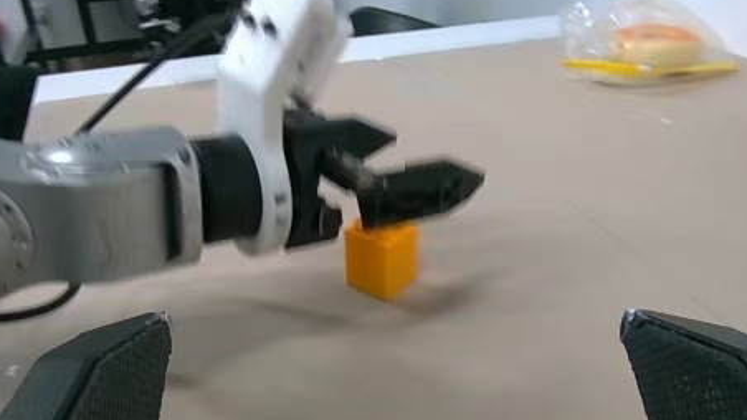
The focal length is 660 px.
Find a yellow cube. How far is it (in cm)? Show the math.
Pixel: (382, 257)
Opposite edges: (347, 260), (418, 260)
Size in pixels = 418 − 347 = 71 px
Physical size ≈ 4.0 cm
Distance = focal length × physical size ÷ size in pixels = 660 × 4.0 ÷ 71 = 37.2 cm
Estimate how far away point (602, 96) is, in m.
0.65
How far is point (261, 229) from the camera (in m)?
0.30
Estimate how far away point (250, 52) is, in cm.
28.4
